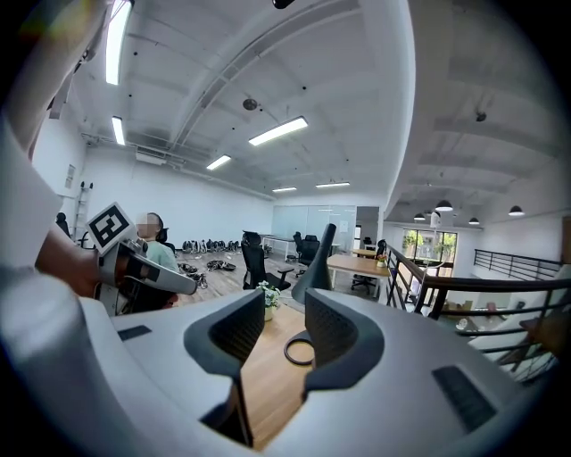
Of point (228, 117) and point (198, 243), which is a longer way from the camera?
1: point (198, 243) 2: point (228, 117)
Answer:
1: point (198, 243)
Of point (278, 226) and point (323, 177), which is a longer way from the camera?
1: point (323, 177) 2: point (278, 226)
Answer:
2: point (278, 226)
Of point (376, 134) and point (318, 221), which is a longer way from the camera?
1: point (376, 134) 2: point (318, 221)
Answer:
2: point (318, 221)
